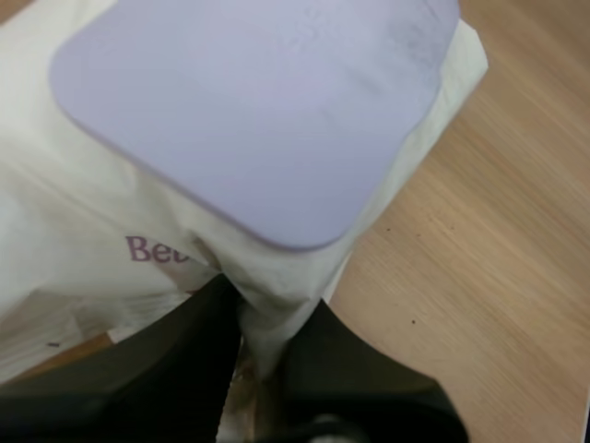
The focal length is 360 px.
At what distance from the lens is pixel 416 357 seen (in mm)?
144

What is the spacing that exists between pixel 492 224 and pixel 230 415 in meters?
0.163

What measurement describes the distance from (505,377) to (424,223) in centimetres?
7.7

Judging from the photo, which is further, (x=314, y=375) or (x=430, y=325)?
(x=430, y=325)

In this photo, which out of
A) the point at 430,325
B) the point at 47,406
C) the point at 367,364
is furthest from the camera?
the point at 430,325

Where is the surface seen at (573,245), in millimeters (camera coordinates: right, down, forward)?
(169, 15, 220)

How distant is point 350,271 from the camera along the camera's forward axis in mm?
148

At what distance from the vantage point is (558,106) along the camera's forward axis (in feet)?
0.941

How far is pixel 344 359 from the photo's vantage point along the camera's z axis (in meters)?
0.069

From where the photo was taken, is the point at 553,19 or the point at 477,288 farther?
the point at 553,19

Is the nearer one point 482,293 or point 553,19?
point 482,293

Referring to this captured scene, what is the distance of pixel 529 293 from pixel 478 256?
0.036 meters

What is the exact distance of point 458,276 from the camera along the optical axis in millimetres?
171

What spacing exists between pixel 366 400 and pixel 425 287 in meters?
0.121

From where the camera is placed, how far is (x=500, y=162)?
0.731 feet

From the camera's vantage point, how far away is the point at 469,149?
21.5 cm

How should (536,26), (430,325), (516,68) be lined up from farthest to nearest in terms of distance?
(536,26)
(516,68)
(430,325)

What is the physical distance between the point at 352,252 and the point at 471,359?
0.071 meters

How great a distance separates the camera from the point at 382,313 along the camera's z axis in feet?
0.479

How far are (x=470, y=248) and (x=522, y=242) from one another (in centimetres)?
4.3

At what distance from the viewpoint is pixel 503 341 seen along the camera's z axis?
166 millimetres

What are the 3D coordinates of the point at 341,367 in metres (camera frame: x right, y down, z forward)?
(0.007, 0.027, 0.065)

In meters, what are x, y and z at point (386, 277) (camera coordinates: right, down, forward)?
(0.037, 0.024, 0.154)
